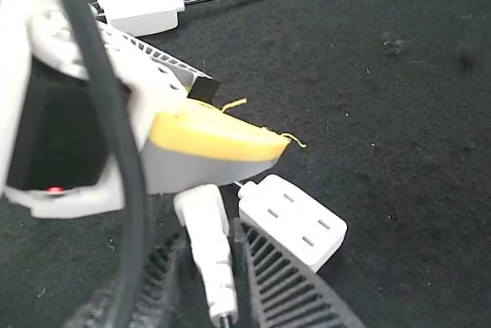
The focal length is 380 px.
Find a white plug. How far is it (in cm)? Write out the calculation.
Location: (273, 205)
Edges: (243, 184), (335, 250)
Apparent size = √((335 − 243)² + (250 − 184)²) = 113 px
Actual size ≈ 5.7 cm
Distance = focal length × actual size ÷ apparent size = 380 × 5.7 ÷ 113 = 19.2 cm
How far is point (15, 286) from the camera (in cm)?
18.8
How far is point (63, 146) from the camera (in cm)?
10.3
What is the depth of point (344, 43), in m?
0.277
